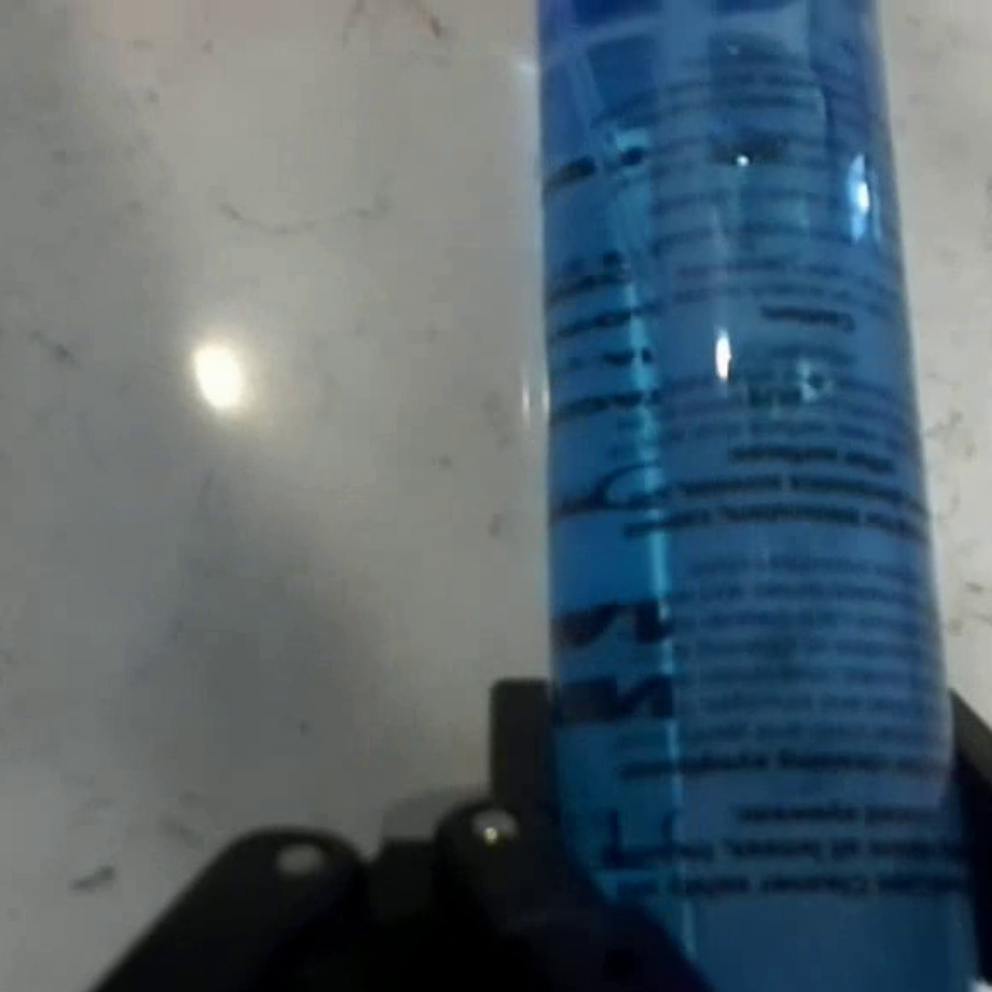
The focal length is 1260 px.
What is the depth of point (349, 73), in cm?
20.0
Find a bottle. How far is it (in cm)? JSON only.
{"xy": [743, 595], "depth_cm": 13.3}
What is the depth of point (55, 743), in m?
0.171
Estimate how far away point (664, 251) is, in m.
0.144
